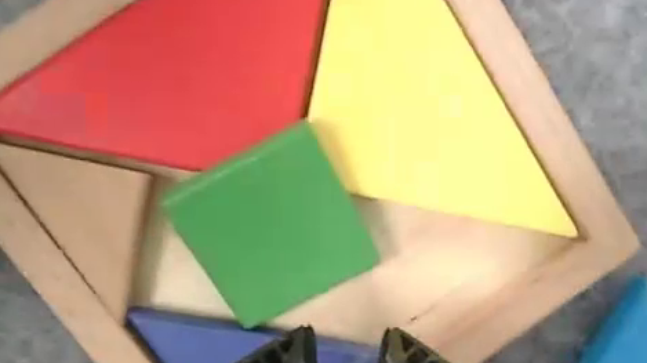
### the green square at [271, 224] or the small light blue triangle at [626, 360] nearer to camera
The green square

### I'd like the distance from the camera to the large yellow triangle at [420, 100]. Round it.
Approximately 14 cm

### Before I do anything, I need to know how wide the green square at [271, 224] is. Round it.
Approximately 4 cm

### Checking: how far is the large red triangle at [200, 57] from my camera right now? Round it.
Approximately 13 cm

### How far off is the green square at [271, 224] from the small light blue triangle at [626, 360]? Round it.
Approximately 10 cm

